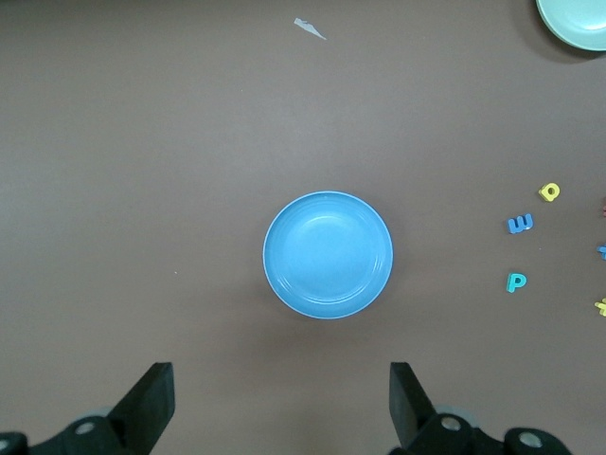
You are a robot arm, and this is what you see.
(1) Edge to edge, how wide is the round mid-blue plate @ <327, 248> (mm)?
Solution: About 196 millimeters across.
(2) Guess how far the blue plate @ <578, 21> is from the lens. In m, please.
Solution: About 0.531 meters.
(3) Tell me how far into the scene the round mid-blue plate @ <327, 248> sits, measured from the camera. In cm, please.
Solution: The camera is 57.5 centimeters from the round mid-blue plate @ <327, 248>.
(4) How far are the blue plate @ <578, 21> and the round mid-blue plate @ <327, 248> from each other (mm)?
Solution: It's about 494 millimeters.
